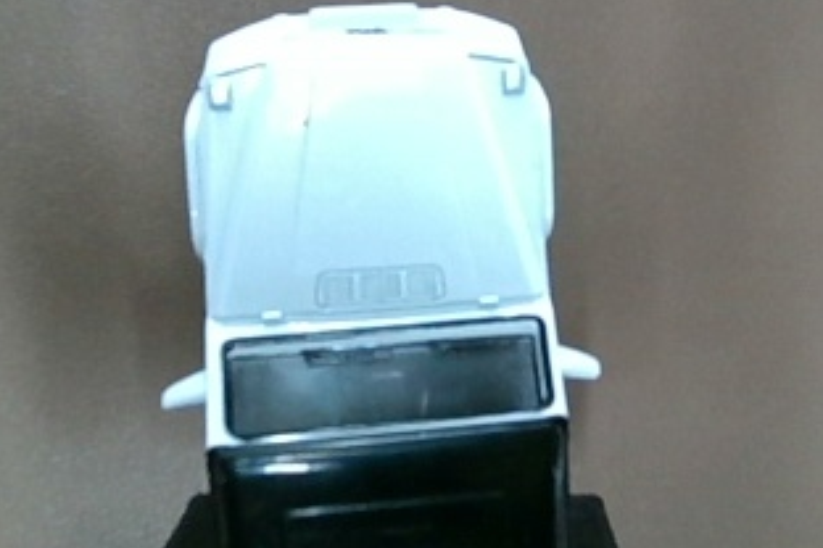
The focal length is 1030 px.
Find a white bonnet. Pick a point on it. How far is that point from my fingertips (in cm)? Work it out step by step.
Where the fingertips would meet: at (400, 547), depth ≈ 16.4 cm
White bonnet: at (378, 212), depth ≈ 13.1 cm
Ahead = object depth - fingertip depth = 13.1 - 16.4 = -3.3 cm
Right of the fingertips ≈ -0.1 cm
Down from the fingertips ≈ -5.6 cm
Distance = √(ahead² + right² + down²) = √((-3.3)² + (-0.1)² + (-5.6)²) = 6.5 cm
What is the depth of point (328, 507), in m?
0.122
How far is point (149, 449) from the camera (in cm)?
16.6
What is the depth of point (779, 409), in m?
0.186
